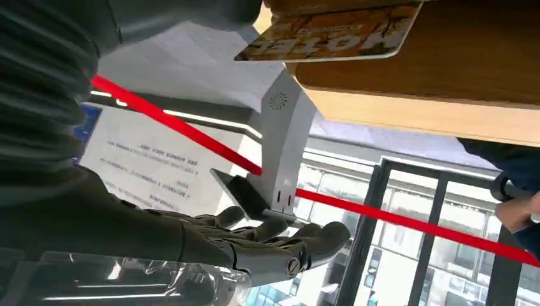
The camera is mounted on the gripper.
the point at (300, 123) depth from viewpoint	1261 millimeters
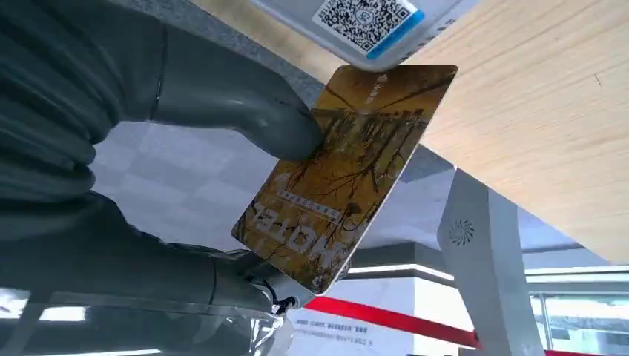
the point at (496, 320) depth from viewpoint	894 millimeters
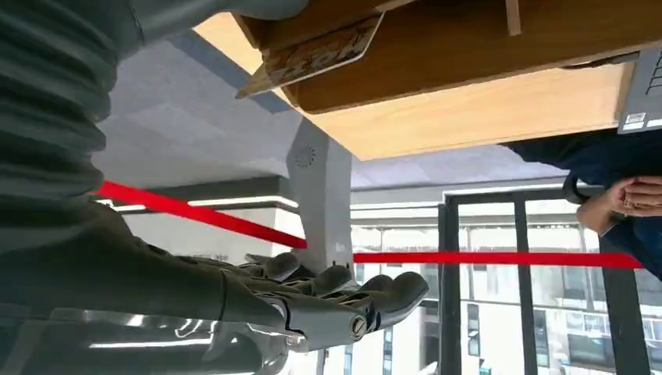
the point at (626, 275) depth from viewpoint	2560 millimeters
